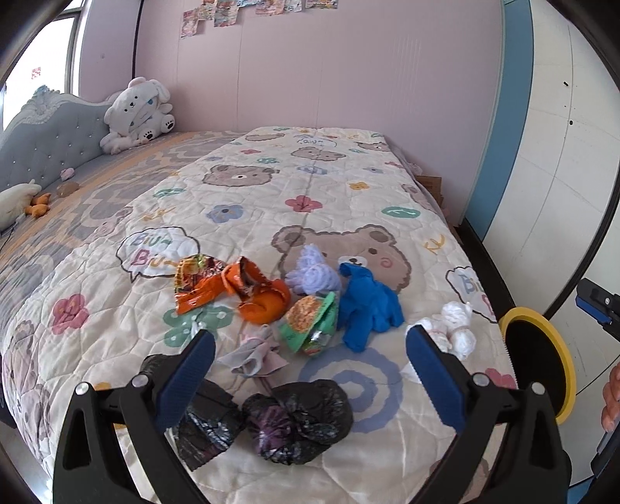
Input: depth from camera for the grey rag at x=254, y=355
Roughly is fine. Spell it out.
Output: Nineteen centimetres.
Input: camera to the orange wrapper at x=248, y=289 longer than camera to pixel x=331, y=203? Reply YES or NO.
Output: NO.
Input: Let me know the depth of pixel x=460, y=147. Roughly is fine. Spell it out.
Output: One hundred twenty-seven centimetres.
Input: Depth of the lilac wad at x=314, y=273 from the viewer? Roughly is fine. Spell it out.
Output: Twenty-seven centimetres.
Input: So how much further back is the bed at x=271, y=186 than the green wrapper at x=312, y=319, then? Roughly is fine. Spell it out.
Output: Thirty-six centimetres.
Input: Tell me the distance from the viewpoint to the blue glove at x=366, y=304. Roughly is fine. Spell it out.
Output: Twenty-eight centimetres.
Input: Pixel x=408, y=454 is how far from the camera? Roughly is fine. Spell it out.
Output: Fifteen centimetres.
